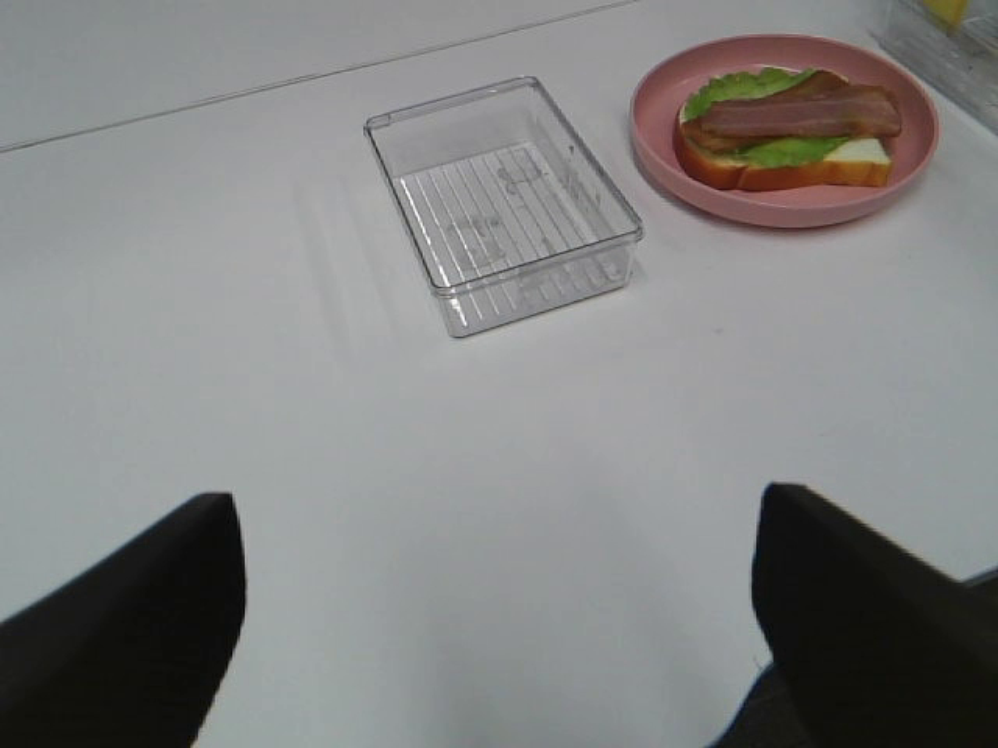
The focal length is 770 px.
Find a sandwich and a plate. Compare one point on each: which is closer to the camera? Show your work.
Sandwich: pixel (774, 128), depth ~ 53.1 cm
Plate: pixel (674, 78), depth ~ 61.0 cm
Compare the depths: 53.1 < 61.0
Closer: sandwich
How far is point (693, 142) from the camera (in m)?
0.539
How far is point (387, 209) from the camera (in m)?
0.558
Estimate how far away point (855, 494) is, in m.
0.388
